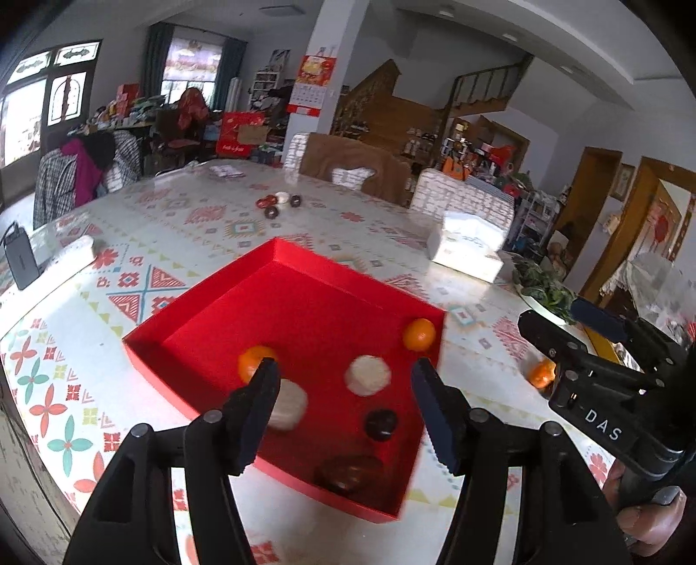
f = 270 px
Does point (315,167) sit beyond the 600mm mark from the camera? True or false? true
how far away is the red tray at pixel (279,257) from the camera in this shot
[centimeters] 34.3cm
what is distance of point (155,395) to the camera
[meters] 0.162m
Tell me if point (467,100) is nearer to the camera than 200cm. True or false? false
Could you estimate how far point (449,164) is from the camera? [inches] 88.3in
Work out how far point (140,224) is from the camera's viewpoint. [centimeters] 34.2cm
